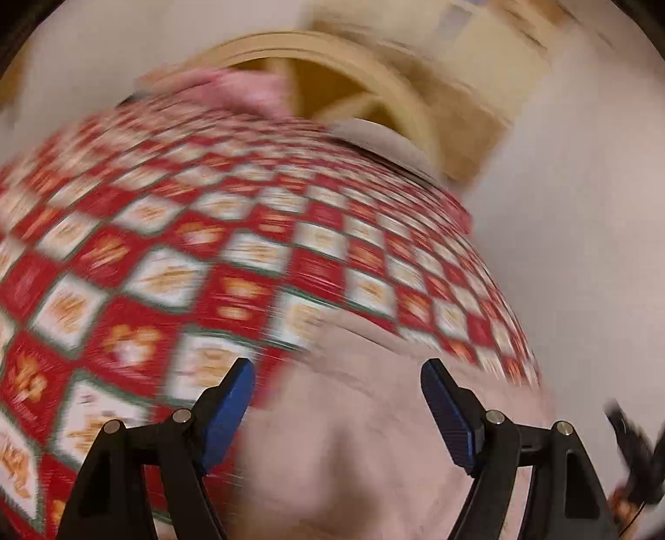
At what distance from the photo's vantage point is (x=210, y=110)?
0.89m

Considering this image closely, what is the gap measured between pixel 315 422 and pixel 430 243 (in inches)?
26.80

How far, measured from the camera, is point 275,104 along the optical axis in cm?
108.4

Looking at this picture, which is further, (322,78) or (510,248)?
(510,248)

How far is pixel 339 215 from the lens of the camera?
2.065ft

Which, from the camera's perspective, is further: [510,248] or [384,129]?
[510,248]

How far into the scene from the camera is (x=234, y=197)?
49.8 cm

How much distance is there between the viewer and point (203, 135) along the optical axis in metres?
0.68

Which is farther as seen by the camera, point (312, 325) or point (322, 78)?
point (322, 78)

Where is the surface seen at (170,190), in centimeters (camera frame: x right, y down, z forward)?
(-30.7, -15.7, 42.6)

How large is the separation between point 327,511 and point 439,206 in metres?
1.28

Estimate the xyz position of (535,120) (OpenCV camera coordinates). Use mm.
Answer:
(1429, -1109, 1260)

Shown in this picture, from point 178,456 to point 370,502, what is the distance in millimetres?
223

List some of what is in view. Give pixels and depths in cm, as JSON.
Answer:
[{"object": "pale pink garment", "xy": [356, 447], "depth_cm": 22.2}, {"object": "bunched pink cloth", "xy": [243, 93], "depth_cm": 93.3}, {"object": "red-and-white checked cloth", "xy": [160, 251], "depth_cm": 32.0}, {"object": "round-backed wooden chair", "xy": [404, 104], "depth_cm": 131.7}]

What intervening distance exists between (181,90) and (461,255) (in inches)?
54.96

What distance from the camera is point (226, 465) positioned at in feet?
0.55

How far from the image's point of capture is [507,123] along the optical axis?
1.29m

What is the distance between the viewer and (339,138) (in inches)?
48.28
